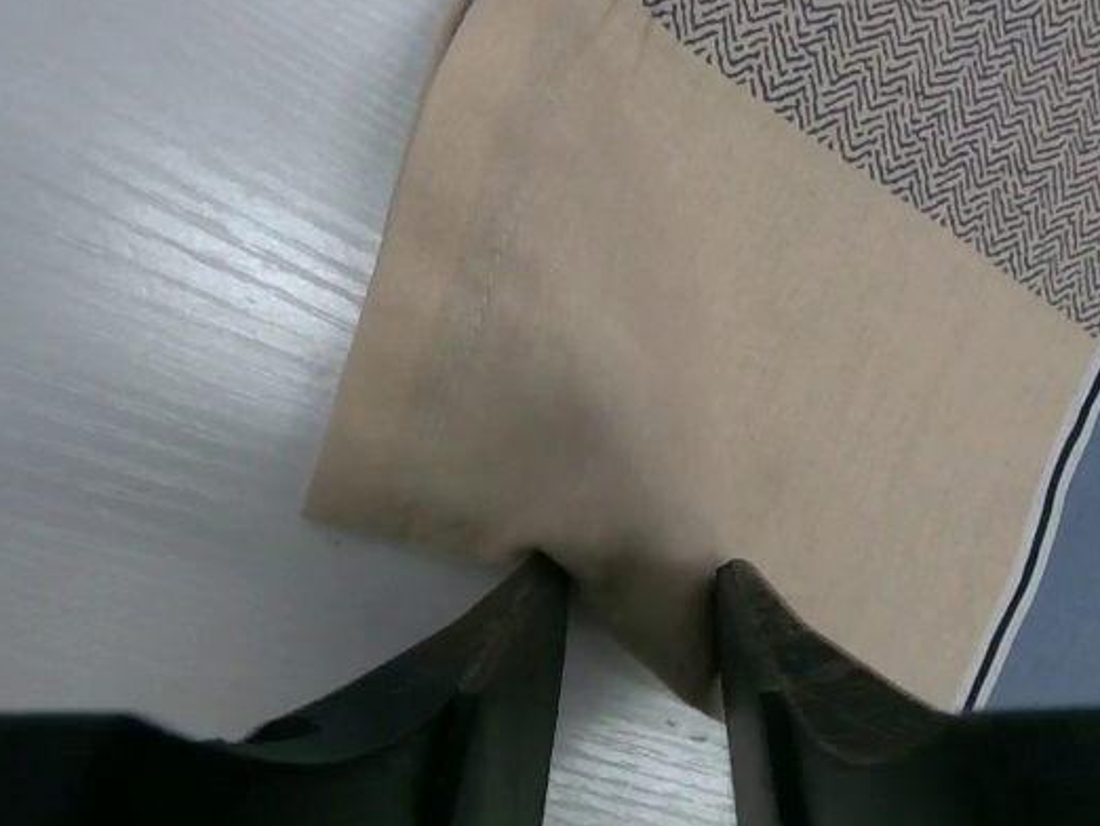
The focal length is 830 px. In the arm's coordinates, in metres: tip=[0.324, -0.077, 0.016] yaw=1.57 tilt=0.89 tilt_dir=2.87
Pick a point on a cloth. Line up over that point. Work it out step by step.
Cloth: at (763, 253)
Where the gripper would land: (641, 575)
Error right in the picture ≈ 0.022 m
Error up in the picture ≈ 0.058 m
Picture right, in the arm's axes = (cos(yaw), sin(yaw)) = (cos(1.57), sin(1.57)) = (0.001, 1.000)
Picture up, in the arm's axes = (-sin(yaw), cos(yaw)) = (-1.000, 0.001)
Move = error right × picture right + error up × picture up = 0.022 × (0.001, 1.000) + 0.058 × (-1.000, 0.001) = (-0.058, 0.022) m
Target = tip + move = (0.324, -0.077) + (-0.058, 0.022) = (0.266, -0.055) m
Distance to move = √((-0.058)² + 0.022²) = 0.062 m
Lined up before moving (within 0.02 m)? 0.062 ≥ 0.02, so no
